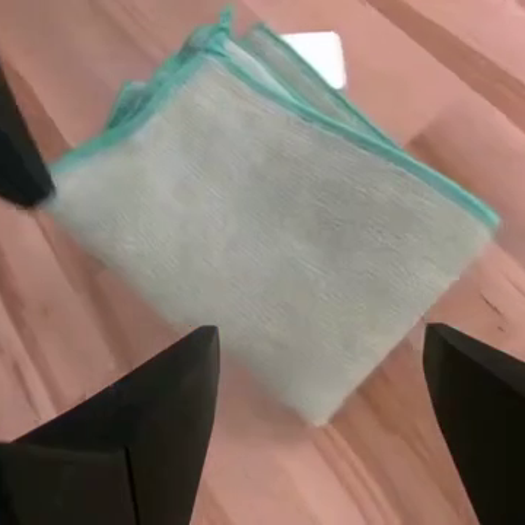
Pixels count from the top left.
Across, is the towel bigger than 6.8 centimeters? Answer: Yes
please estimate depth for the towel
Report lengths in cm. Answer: 23.3 centimeters
